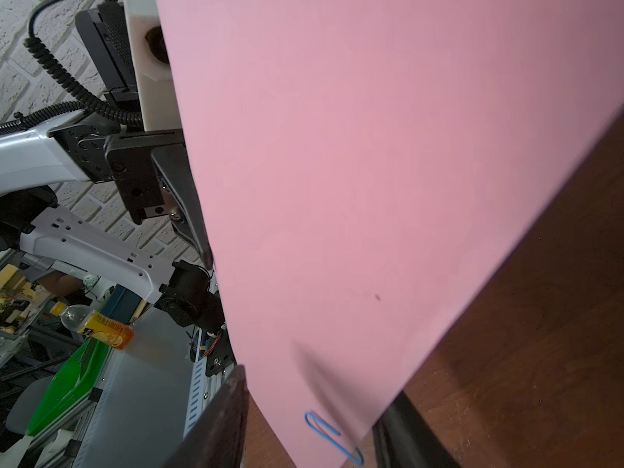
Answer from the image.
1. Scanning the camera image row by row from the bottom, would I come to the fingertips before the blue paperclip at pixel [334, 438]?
no
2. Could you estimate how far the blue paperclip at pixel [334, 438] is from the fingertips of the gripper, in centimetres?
3.2
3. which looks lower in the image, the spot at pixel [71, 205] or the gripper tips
the gripper tips
